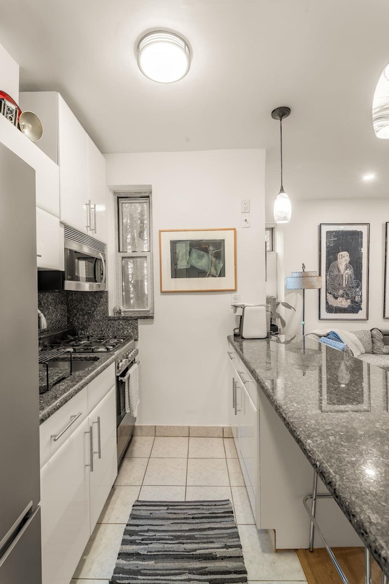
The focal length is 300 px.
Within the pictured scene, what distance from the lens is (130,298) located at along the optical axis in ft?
9.58

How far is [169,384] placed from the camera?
8.96 feet

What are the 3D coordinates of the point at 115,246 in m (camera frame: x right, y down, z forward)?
(-0.77, -0.44, 2.88)

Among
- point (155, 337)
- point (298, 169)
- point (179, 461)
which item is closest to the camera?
point (179, 461)

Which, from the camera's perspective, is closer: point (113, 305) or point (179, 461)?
point (179, 461)

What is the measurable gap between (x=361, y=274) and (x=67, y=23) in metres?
4.50

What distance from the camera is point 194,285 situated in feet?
8.87

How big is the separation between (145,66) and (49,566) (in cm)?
219

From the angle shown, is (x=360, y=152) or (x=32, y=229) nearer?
(x=32, y=229)

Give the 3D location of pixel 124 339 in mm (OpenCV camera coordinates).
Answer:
(-598, 405, 2537)

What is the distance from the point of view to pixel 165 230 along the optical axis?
2715 millimetres

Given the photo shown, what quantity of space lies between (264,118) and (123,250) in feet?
5.50

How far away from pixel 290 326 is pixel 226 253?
8.30 ft

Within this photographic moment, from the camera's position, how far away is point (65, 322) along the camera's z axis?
2.67 metres

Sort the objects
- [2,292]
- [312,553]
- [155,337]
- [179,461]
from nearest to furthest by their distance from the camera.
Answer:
[2,292] → [312,553] → [179,461] → [155,337]

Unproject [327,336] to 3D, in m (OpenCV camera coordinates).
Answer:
(1.70, 0.57, 3.79)

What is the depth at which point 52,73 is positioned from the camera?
1705 millimetres

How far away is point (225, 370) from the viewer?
2.72 meters

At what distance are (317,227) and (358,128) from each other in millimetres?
2337

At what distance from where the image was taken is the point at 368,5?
1.29 metres

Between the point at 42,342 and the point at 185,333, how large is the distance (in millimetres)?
1175

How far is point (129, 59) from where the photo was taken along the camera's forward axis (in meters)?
1.58
